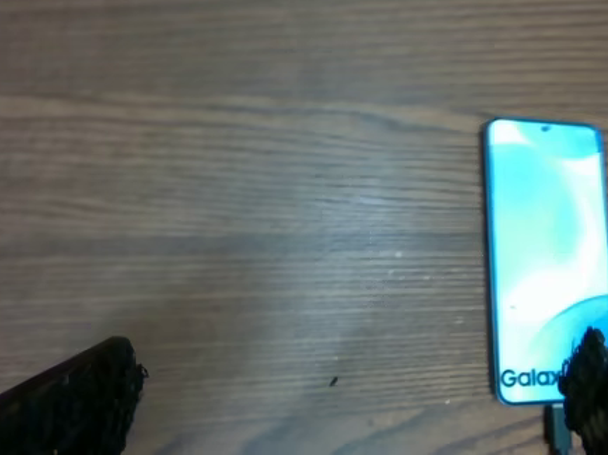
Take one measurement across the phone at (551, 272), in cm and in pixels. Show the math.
Real size ≈ 15.6 cm
Edges: (545, 121), (557, 401)
Apparent size = sqrt((557 - 545)^2 + (401 - 121)^2) = 280 px
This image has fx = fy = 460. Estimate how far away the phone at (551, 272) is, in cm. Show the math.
Distance = focal length * real size / apparent size = 460 * 15.6 / 280 = 25.6 cm
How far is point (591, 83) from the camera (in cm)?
29.0
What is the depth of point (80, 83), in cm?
22.5
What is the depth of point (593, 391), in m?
0.090
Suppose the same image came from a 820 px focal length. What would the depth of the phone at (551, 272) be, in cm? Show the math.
Distance = focal length * real size / apparent size = 820 * 15.6 / 280 = 45.7 cm
